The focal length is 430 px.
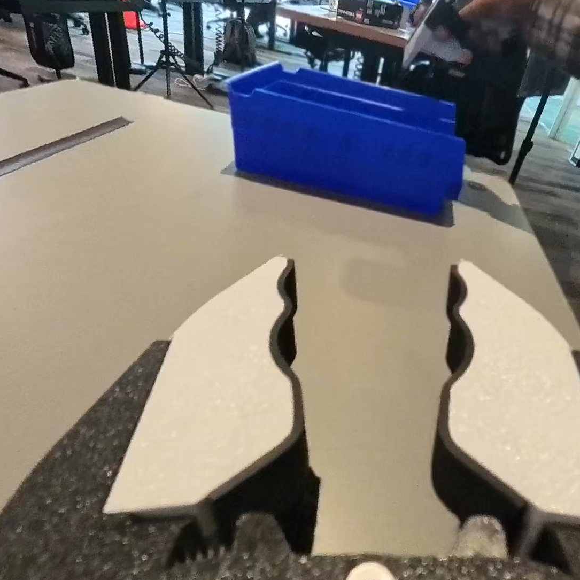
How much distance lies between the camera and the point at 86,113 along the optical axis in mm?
678

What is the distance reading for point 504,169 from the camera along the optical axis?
3223mm

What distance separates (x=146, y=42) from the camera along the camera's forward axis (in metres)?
4.833

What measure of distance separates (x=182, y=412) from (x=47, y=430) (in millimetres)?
207

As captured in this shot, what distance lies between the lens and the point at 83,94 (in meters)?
0.754

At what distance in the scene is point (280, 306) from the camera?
104mm

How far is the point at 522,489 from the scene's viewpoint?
58 millimetres

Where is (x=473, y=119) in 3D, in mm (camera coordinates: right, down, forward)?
(892, -817, 1933)

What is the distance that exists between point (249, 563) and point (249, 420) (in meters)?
0.026

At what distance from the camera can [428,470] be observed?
9.33 inches

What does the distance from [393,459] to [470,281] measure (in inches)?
6.68

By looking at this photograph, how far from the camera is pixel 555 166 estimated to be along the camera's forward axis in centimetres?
348.1

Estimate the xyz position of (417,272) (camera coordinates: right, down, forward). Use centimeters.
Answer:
(13.1, -1.7, 41.2)

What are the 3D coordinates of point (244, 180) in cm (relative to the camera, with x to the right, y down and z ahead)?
(-4.7, -13.4, 55.3)

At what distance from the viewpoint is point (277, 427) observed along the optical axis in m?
0.075
